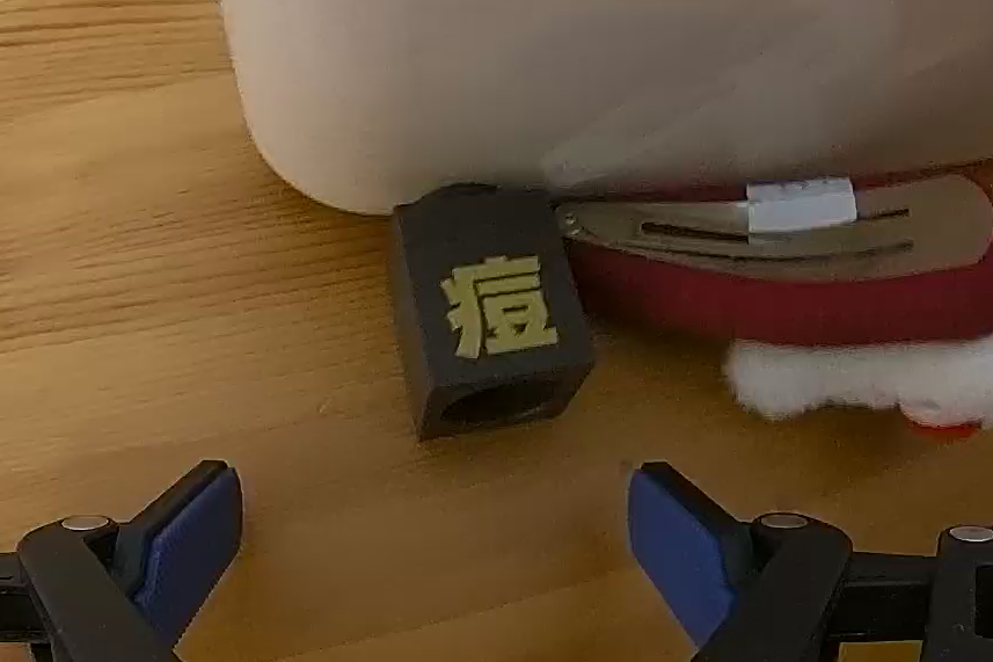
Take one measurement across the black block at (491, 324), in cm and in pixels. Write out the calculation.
Real size ≈ 5.1 cm
Endpoints: (467, 184), (509, 424)
Size in the image = √((509 - 467)² + (424 - 184)²) = 244 px
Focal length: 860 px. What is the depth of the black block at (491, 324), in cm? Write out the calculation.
Distance = focal length × real size / size in the image = 860 × 5.1 / 244 = 18.0 cm
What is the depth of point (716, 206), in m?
0.186
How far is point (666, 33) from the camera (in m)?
0.138
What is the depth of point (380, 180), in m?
0.179
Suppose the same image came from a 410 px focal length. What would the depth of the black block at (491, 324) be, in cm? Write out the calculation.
Distance = focal length × real size / size in the image = 410 × 5.1 / 244 = 8.6 cm
